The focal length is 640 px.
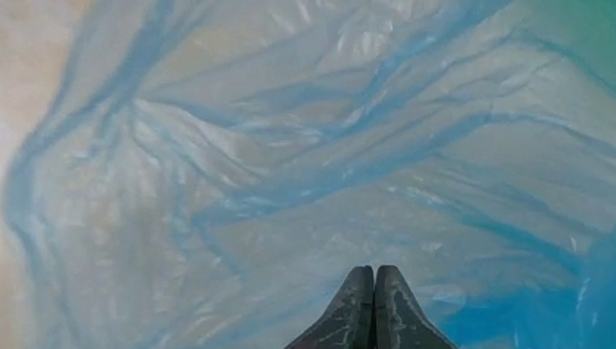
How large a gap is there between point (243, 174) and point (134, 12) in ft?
0.286

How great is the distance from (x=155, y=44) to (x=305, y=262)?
0.115 m

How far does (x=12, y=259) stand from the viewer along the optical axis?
0.804ft

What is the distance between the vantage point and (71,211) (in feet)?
0.838

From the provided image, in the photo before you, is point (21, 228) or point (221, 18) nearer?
point (21, 228)

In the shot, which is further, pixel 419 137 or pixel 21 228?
pixel 419 137

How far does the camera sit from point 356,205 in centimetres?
28.2

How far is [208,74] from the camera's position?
0.288m

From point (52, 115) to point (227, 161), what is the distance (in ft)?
0.229

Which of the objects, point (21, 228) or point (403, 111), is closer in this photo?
point (21, 228)

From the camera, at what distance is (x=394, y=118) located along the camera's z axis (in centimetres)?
29.6

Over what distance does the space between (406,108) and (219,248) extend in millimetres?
108

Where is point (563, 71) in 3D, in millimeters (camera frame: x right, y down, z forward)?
(136, -55, 324)

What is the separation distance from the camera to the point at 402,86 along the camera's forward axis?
0.303 metres

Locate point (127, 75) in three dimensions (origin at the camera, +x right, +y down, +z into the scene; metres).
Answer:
(-0.075, -0.041, 0.280)

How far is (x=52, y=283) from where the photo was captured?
245mm

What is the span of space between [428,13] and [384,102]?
0.060 meters

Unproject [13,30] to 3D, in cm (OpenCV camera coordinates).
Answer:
(-11.8, -5.9, 27.8)

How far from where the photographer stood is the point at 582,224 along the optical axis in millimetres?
297

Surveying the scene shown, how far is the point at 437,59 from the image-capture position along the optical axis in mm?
312
